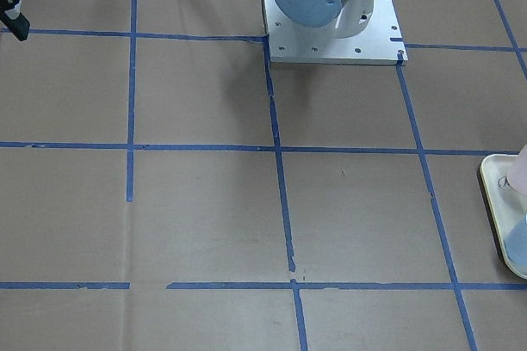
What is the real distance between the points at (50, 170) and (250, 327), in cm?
38.9
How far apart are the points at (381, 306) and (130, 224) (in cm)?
38.2
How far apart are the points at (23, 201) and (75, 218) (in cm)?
8.4
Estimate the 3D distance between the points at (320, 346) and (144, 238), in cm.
29.2
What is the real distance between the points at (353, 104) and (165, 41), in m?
0.351
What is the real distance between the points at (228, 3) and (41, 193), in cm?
52.6
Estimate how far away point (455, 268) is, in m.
0.889
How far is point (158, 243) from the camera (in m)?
0.885
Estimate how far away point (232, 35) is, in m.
1.094
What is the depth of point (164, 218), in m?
0.905
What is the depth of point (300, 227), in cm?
90.9
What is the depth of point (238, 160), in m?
0.964
